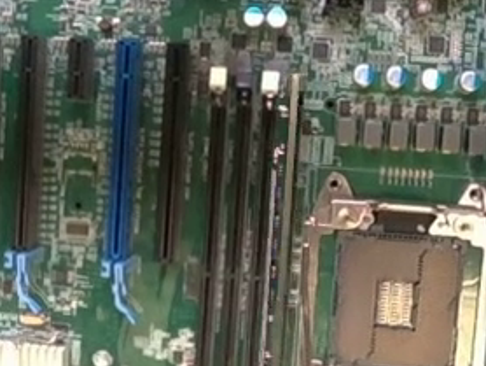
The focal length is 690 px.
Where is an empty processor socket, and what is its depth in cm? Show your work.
Position in the image: (399, 305)
Edge pixels: (337, 302), (459, 308)
Size in the image = sqrt((459 - 337)**2 + (308 - 302)**2) = 122 px
True size ~ 5.0 cm
Depth = focal length * true size / size in the image = 690 * 5.0 / 122 = 28.3 cm
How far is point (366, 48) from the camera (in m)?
0.280
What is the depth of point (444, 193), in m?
0.280
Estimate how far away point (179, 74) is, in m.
0.281
